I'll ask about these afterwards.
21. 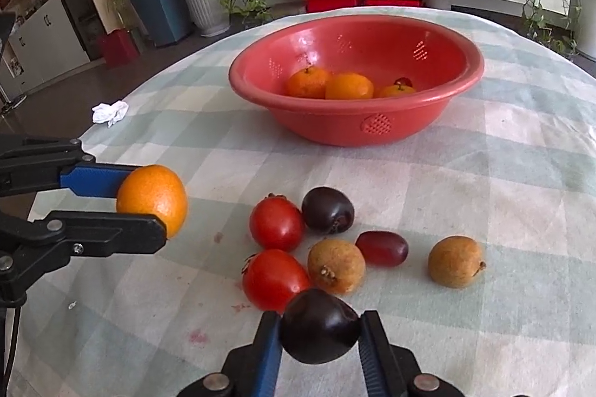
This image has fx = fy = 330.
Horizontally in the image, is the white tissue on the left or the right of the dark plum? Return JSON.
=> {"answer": "left"}
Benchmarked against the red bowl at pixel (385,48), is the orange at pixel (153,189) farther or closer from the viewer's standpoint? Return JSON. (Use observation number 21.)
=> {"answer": "closer"}
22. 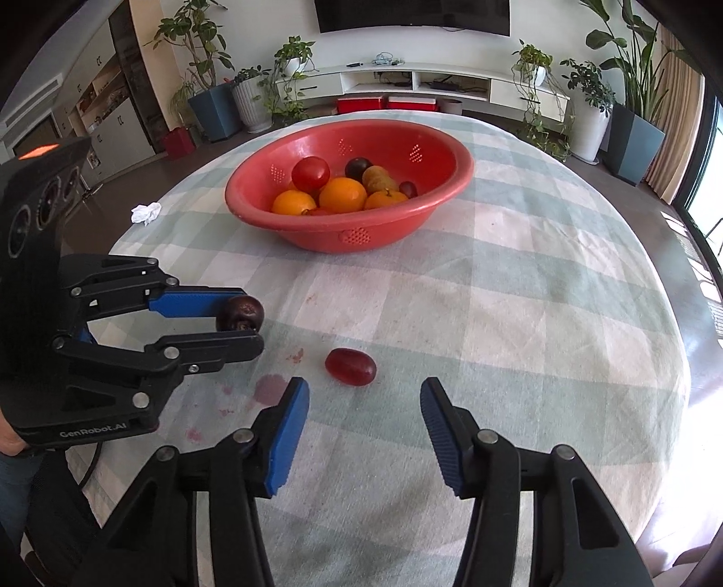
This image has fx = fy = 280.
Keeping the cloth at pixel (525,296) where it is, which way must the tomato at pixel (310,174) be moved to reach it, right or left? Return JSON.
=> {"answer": "right"}
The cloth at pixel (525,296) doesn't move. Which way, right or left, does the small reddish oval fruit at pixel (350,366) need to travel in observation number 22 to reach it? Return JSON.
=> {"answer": "right"}
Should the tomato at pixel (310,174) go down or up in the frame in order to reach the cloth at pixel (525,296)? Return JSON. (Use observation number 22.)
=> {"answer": "down"}
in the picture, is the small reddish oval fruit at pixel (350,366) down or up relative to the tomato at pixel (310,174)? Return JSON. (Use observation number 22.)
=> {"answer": "down"}
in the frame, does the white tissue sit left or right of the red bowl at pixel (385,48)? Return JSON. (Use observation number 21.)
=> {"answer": "left"}
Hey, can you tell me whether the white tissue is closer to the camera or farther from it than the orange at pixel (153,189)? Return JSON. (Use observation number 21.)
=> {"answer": "farther"}
